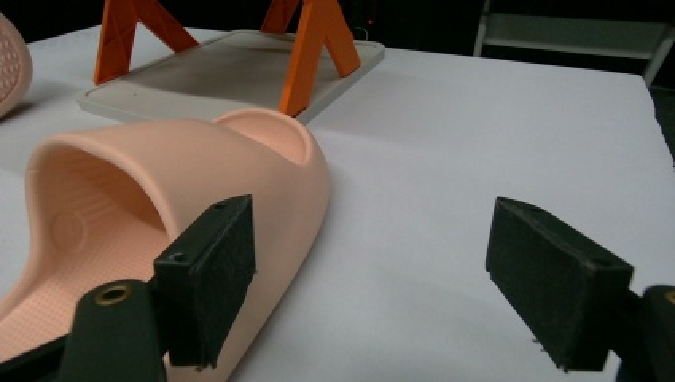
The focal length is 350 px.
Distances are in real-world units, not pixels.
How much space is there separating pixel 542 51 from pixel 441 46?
55.1 cm

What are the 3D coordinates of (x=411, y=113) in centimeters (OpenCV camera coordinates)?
(6.5, -6.7, 30.3)

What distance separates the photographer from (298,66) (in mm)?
264

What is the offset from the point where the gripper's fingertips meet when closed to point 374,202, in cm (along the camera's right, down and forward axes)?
(1.5, 0.1, 10.2)

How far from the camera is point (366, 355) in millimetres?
142

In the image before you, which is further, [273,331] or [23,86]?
[23,86]

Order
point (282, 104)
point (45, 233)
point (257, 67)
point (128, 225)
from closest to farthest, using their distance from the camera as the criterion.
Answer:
point (45, 233) → point (128, 225) → point (282, 104) → point (257, 67)

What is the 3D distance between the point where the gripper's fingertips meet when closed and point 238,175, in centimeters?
5.9

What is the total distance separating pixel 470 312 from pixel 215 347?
0.394 ft

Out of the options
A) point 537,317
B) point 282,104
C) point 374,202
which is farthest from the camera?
point 282,104

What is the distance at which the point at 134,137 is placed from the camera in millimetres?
129

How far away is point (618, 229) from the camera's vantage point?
18.8cm

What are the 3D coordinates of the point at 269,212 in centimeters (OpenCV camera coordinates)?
(-2.9, 0.9, 15.0)

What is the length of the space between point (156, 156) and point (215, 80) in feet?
0.877

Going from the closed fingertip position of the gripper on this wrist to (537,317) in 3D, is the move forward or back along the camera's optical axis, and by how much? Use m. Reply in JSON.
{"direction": "back", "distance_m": 0.035}

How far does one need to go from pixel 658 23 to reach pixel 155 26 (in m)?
1.956

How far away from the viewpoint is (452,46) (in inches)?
81.83

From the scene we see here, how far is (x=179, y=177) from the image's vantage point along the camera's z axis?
12.1 cm

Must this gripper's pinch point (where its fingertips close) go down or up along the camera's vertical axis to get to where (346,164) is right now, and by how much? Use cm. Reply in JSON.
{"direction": "up", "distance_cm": 2.5}

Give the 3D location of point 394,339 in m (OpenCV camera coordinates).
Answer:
(0.024, 0.063, 0.147)

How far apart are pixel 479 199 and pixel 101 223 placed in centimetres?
20.5

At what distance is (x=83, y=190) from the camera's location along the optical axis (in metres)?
0.152

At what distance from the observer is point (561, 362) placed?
70 mm

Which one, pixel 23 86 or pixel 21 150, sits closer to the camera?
pixel 21 150

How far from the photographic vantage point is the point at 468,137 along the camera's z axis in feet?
0.883

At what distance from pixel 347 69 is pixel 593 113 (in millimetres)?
219
